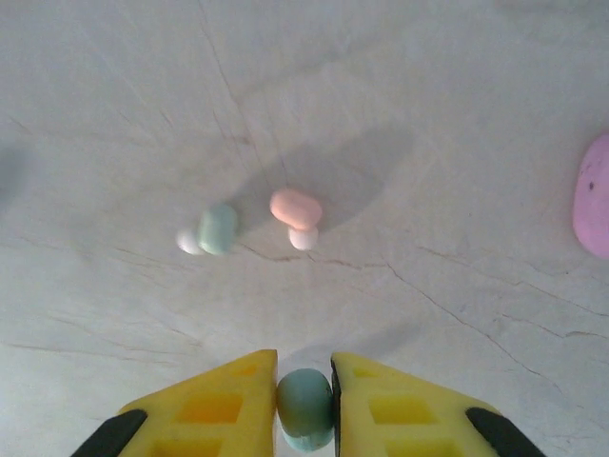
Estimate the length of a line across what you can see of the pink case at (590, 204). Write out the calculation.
Physical span ≈ 4.4 cm
Endpoints: (590, 146), (590, 251)
Span in the image = 251 - 146 = 105 px
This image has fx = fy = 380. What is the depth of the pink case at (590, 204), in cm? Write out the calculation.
Depth = focal length * physical span / span in the image = 380 * 4.4 / 105 = 15.9 cm
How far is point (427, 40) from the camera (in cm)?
15.4
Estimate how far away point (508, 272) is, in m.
0.168
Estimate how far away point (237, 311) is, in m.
0.170
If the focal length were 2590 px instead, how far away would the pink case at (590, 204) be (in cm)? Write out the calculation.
Depth = focal length * physical span / span in the image = 2590 * 4.4 / 105 = 108.5 cm
